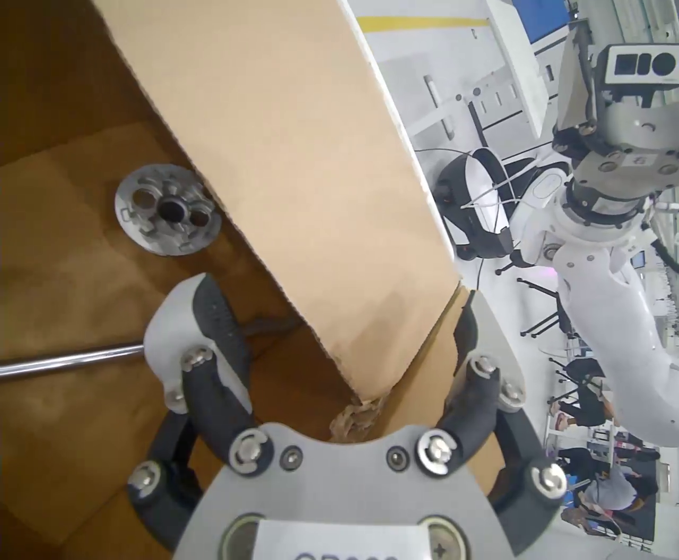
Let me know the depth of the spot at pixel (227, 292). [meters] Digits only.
0.22
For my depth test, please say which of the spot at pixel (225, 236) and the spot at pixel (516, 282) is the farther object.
spot at pixel (516, 282)
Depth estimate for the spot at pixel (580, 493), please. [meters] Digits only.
2.54
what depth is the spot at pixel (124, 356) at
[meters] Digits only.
0.17
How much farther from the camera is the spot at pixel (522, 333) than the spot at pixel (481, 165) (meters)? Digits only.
1.13
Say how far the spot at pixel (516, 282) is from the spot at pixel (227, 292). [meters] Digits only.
3.02
